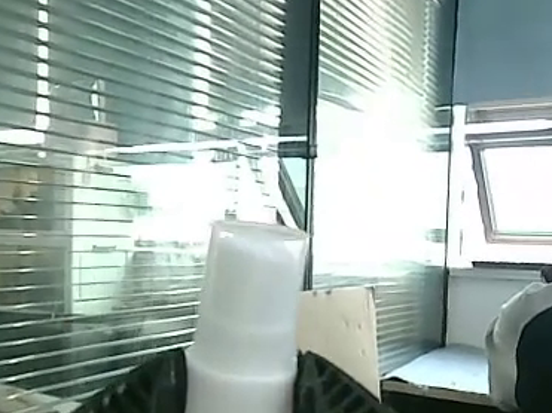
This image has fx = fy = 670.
Depth of the spot at x=534, y=63 from the viewer? (Unit: meters) A rough figure will do. Return JSON.
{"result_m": 2.02}

Depth of the spot at x=470, y=256 from the viewer? (Unit: meters) A rough figure will do. Return JSON.
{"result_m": 2.16}

Depth of the spot at x=210, y=140 from the viewer? (Unit: meters) A rough figure will do. Return JSON.
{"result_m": 1.11}

Depth of the spot at x=231, y=326 from the viewer? (Unit: meters) A rough figure will do. Return JSON.
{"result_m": 0.13}

Depth of the spot at x=322, y=389 from the viewer? (Unit: meters) A rough figure will do. Return JSON.
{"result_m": 0.12}

Depth of the spot at x=469, y=247 from the viewer? (Unit: meters) A rough figure will do. Return JSON.
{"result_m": 2.17}

Where along the depth axis is the spot at x=209, y=101, counting from the camera? (Unit: meters) A rough figure will do. Return JSON.
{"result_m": 1.10}

